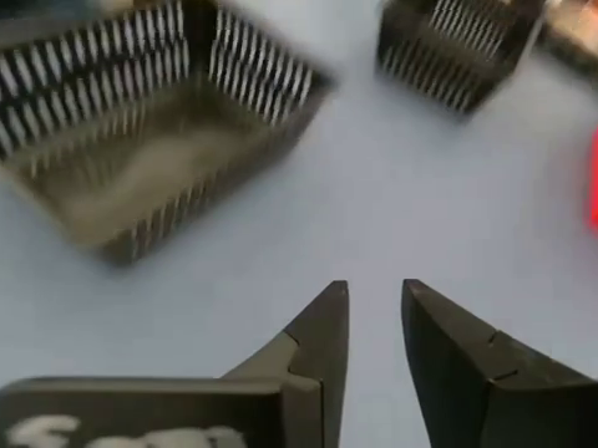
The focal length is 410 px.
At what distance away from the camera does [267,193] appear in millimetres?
241

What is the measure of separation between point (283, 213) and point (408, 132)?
13.1 centimetres

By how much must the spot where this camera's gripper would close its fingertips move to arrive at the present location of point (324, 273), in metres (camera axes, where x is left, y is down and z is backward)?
(0.006, 0.007, -0.109)

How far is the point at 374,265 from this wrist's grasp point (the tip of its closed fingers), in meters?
0.119

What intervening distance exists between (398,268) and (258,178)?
3.88 inches

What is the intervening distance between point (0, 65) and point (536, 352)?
24.1 centimetres

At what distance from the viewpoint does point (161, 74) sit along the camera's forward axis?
10.39 inches

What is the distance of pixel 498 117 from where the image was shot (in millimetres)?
341

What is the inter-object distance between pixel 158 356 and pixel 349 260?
0.106m

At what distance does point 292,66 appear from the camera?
0.242 meters

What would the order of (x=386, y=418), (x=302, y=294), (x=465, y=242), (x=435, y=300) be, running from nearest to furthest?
(x=435, y=300)
(x=386, y=418)
(x=302, y=294)
(x=465, y=242)

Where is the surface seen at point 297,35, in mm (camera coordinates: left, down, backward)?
(1, -164, -351)

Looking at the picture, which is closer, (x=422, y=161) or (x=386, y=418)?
(x=386, y=418)

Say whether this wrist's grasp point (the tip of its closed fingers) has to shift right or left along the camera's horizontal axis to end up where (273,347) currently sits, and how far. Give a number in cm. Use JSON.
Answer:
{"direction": "left", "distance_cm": 2.4}

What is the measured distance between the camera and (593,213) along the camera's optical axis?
28.1cm

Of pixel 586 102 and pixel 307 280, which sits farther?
pixel 586 102

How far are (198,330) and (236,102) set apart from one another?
15.8 centimetres

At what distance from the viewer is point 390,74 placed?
320mm

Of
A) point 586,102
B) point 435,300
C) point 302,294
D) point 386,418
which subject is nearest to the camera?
point 435,300

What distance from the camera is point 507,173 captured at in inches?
11.69

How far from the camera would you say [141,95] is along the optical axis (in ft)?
0.852

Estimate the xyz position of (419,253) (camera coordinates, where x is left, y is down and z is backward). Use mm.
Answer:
(-72, 18, -236)

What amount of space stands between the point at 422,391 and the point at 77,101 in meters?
0.234

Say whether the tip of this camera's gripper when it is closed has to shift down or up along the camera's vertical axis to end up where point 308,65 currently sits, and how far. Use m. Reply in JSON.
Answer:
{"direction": "up", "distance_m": 0.112}

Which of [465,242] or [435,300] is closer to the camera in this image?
[435,300]

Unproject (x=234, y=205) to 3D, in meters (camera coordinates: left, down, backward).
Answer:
(0.036, -0.010, -0.232)

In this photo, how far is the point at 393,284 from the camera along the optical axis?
22.0 cm
